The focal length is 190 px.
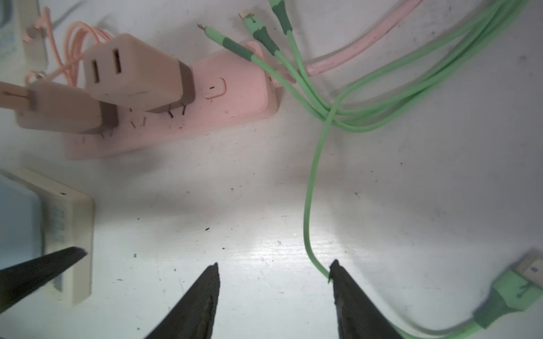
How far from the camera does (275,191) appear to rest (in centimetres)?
15.5

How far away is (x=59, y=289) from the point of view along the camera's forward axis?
23.3 centimetres

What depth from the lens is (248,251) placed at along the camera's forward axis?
0.553ft

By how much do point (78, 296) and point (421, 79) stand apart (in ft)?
1.334

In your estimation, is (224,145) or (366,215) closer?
(366,215)

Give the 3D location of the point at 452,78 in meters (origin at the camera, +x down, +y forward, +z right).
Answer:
(-0.050, 0.114, 0.107)

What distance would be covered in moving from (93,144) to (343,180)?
0.228 m

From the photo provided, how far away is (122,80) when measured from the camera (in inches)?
4.03

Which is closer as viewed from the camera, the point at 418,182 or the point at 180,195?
the point at 418,182

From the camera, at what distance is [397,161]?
12.7 centimetres

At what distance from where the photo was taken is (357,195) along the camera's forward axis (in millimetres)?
136

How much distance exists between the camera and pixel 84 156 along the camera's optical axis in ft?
0.615

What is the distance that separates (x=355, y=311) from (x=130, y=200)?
235 millimetres

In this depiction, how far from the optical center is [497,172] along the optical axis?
11.1cm

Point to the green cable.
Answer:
(311, 190)

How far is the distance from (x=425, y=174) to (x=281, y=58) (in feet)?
0.390

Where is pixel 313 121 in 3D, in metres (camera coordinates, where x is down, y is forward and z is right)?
(-0.032, 0.141, 0.030)
